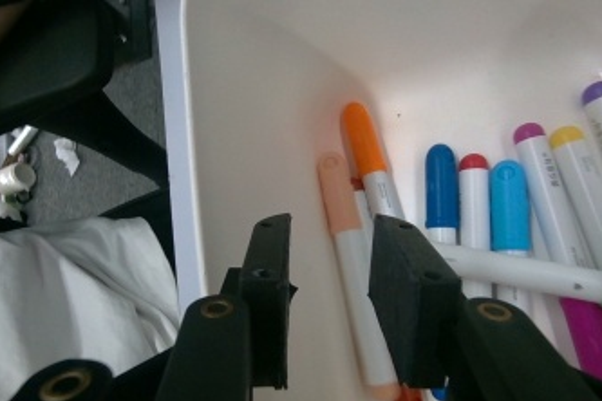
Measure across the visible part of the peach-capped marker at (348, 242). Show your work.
Real size ≈ 13.4 cm
Opposite edges: (329, 154), (384, 400)
Apparent size = sqrt((384 - 329)^2 + (400 - 154)^2) = 252 px
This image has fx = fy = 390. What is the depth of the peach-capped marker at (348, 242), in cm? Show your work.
Distance = focal length * real size / apparent size = 390 * 13.4 / 252 = 20.7 cm
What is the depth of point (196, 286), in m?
0.278
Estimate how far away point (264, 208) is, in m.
0.150
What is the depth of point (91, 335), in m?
0.350
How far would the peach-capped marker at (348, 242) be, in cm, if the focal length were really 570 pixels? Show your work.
Distance = focal length * real size / apparent size = 570 * 13.4 / 252 = 30.3 cm
